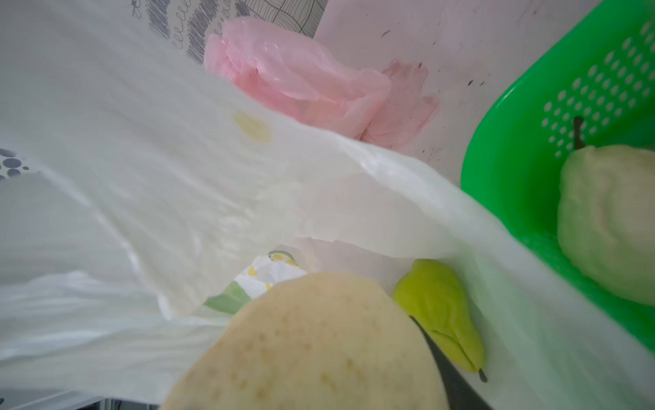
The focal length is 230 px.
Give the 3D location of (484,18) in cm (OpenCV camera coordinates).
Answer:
(16.6, -17.4, 23.6)

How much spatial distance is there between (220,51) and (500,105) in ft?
0.889

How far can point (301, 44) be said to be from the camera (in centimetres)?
22.7

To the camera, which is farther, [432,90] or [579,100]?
[432,90]

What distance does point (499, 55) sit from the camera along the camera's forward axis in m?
0.224

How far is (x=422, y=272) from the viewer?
0.675 feet

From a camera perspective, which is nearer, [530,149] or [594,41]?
[594,41]

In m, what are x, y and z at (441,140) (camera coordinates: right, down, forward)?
(0.129, -0.062, 0.252)

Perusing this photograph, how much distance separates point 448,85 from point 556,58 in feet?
0.460

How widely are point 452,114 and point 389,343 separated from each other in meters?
0.252

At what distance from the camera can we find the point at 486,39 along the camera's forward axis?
232 millimetres

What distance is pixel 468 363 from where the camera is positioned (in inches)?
7.15

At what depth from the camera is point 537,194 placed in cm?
16.2

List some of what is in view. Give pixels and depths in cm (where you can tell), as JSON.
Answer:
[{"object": "pink bag", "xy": [302, 78], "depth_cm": 23.4}, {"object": "green pear", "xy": [439, 313], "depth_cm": 18.7}, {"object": "bumpy cream pear", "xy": [312, 341]}, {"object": "green basket", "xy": [513, 141], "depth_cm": 14.2}]

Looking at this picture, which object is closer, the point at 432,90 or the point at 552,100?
the point at 552,100

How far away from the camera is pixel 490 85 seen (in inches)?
8.88

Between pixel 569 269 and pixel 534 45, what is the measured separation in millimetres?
184

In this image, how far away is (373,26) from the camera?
339 mm
